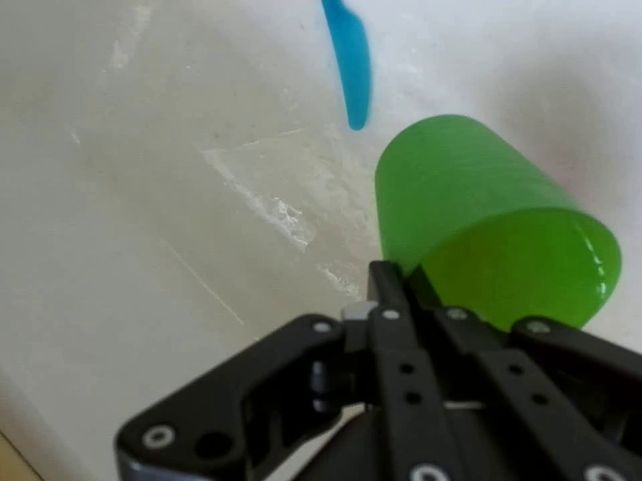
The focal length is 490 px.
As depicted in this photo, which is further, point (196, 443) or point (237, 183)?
point (237, 183)

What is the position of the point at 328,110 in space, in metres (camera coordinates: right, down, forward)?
(0.005, -0.091, 0.346)

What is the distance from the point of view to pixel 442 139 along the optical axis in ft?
0.632

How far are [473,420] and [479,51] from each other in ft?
0.900

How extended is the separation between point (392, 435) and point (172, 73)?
359 mm

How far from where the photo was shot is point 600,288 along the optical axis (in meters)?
0.172

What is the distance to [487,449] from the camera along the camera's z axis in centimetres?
8.6

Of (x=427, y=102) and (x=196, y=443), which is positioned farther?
(x=427, y=102)

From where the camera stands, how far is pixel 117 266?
376 millimetres

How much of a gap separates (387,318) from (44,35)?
35.1cm

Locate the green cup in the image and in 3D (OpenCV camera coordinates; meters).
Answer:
(460, 174), at (0.047, -0.022, 0.169)

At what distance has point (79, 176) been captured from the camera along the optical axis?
39.9 cm

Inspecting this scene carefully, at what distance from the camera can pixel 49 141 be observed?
1.275 feet

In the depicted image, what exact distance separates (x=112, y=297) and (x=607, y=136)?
348 millimetres

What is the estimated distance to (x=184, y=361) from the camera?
0.365m

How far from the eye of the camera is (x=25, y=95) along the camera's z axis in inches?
14.43

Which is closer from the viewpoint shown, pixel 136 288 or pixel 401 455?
pixel 401 455

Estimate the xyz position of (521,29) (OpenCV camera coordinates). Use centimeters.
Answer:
(12.0, -12.7, 30.1)
